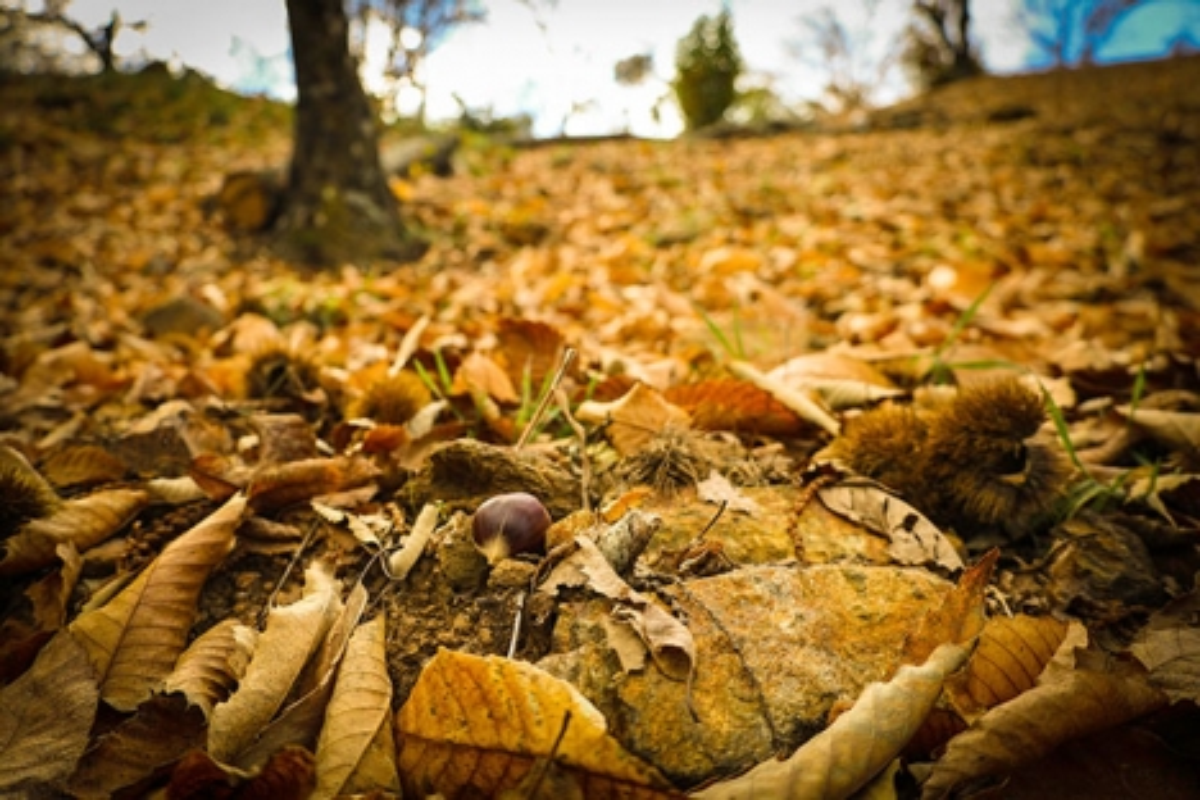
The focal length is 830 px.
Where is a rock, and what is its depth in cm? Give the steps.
Pixel: (750, 660)
Edge pixels: (596, 701), (939, 603)
Size in the image = sqrt((939 - 596)^2 + (701 - 603)^2) = 357 px
Actual size: about 11.4 cm
Depth = focal length * actual size / size in the image = 830 * 11.4 / 357 = 26.5 cm
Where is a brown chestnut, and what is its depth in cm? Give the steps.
Pixel: (511, 526)
Edge pixels: (475, 537), (547, 516)
Size in the image = sqrt((547 - 475)^2 + (537 - 516)^2) = 75 px
Actual size: about 2.6 cm
Depth = focal length * actual size / size in the image = 830 * 2.6 / 75 = 28.8 cm
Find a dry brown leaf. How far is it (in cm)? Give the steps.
Pixel: (155, 611)
Edge pixels: (101, 696), (237, 496)
Size in the image = sqrt((237 - 101)^2 + (696 - 496)^2) = 242 px
Actual size: about 8.7 cm
Depth = focal length * actual size / size in the image = 830 * 8.7 / 242 = 29.8 cm
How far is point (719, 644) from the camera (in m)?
0.267
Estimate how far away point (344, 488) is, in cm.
37.4
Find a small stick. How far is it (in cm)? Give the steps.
Pixel: (583, 447)
Edge pixels: (562, 388), (591, 511)
Size in the image = sqrt((591 - 562)^2 + (511 - 388)^2) = 126 px
Actual size: about 5.2 cm
Depth = focal length * actual size / size in the image = 830 * 5.2 / 126 = 34.3 cm
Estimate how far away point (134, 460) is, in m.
0.416
